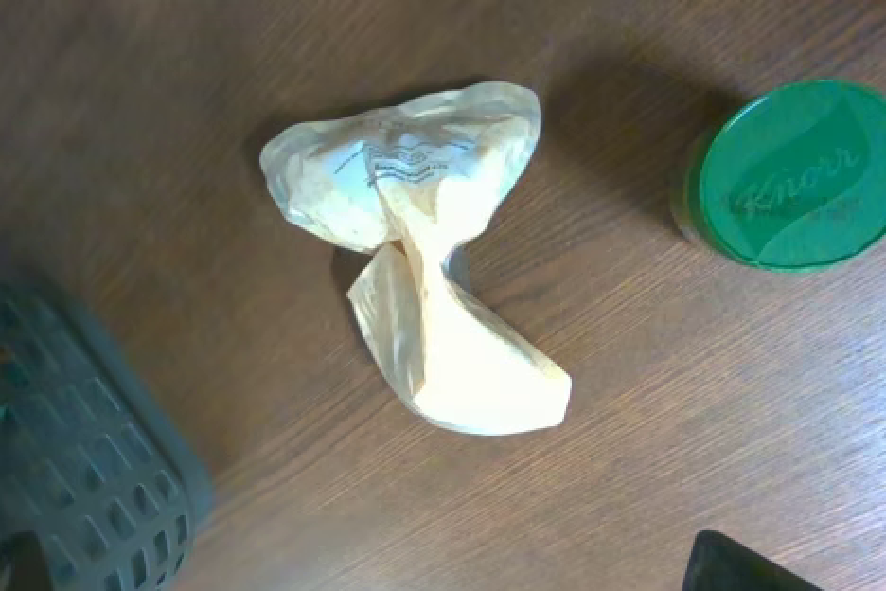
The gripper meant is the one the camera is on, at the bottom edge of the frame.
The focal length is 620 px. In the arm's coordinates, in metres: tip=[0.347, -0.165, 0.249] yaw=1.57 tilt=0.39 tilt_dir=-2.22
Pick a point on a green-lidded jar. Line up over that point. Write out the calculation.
Green-lidded jar: pixel (792, 192)
Where the gripper would land: (524, 315)
Gap right in the picture ≈ 0.097 m
Gap up in the picture ≈ 0.063 m
Picture right, in the arm's axes = (cos(yaw), sin(yaw)) = (cos(1.57), sin(1.57)) = (0.001, 1.000)
Picture up, in the arm's axes = (-sin(yaw), cos(yaw)) = (-1.000, 0.001)
Move = gap right × picture right + gap up × picture up = 0.097 × (0.001, 1.000) + 0.063 × (-1.000, 0.001) = (-0.063, 0.097) m
Goal = tip + move = (0.347, -0.165) + (-0.063, 0.097) = (0.284, -0.068) m
Distance to move = √((-0.063)² + 0.097²) = 0.116 m
Lined up before moving (within 0.02 m)? 0.116 ≥ 0.02, so no
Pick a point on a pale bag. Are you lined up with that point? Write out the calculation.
Pale bag: pixel (389, 179)
Where the gripper would land: (524, 315)
Gap right in the picture ≈ -0.055 m
Gap up in the picture ≈ 0.069 m
Picture right, in the arm's axes = (cos(yaw), sin(yaw)) = (cos(1.57), sin(1.57)) = (0.001, 1.000)
Picture up, in the arm's axes = (-sin(yaw), cos(yaw)) = (-1.000, 0.001)
Move = gap right × picture right + gap up × picture up = -0.055 × (0.001, 1.000) + 0.069 × (-1.000, 0.001) = (-0.069, -0.055) m
Goal = tip + move = (0.347, -0.165) + (-0.069, -0.055) = (0.278, -0.220) m
Distance to move = √((-0.069)² + (-0.055)²) = 0.088 m
Lined up (within 0.02 m)? 0.088 ≥ 0.02, so no
